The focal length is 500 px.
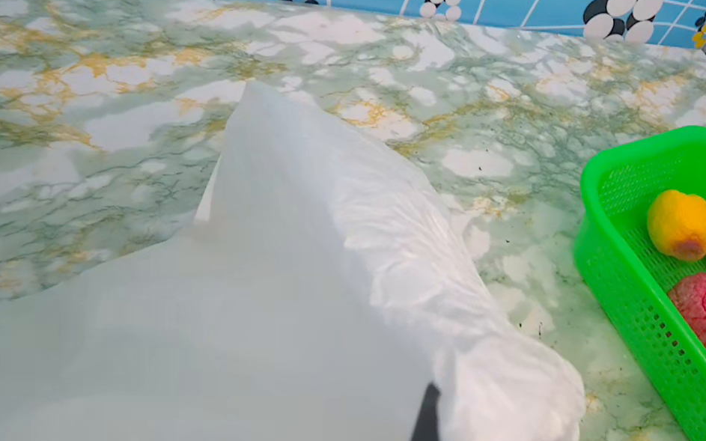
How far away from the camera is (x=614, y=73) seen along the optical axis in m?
0.684

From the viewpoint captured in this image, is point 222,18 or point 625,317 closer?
point 625,317

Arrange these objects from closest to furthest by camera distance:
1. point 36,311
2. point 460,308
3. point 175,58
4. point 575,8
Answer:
point 460,308
point 36,311
point 175,58
point 575,8

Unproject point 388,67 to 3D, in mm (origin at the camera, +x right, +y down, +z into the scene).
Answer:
(45, -175, 594)

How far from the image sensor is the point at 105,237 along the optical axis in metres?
0.431

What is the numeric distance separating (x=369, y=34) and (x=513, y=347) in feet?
1.891

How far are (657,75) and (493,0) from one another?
0.958ft

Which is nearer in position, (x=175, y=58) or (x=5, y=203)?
(x=5, y=203)

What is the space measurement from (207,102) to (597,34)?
24.86 inches

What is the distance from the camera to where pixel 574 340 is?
44.6 centimetres

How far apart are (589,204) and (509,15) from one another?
418 mm

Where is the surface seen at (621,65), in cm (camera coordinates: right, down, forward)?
(41.9, -22.2, 69.7)

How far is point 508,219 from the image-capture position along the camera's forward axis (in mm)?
506

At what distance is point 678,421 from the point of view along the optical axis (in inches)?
16.17

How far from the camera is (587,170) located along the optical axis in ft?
1.398

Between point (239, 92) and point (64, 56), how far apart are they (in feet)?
0.515

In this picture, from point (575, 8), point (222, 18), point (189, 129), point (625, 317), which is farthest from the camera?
point (575, 8)

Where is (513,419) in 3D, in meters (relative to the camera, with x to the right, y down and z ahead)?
(0.027, 0.030, 0.085)

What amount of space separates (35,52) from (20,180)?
0.458ft

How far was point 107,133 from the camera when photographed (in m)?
0.479

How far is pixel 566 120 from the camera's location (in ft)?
1.982

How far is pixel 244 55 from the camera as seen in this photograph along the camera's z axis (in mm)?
560

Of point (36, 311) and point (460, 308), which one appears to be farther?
point (36, 311)
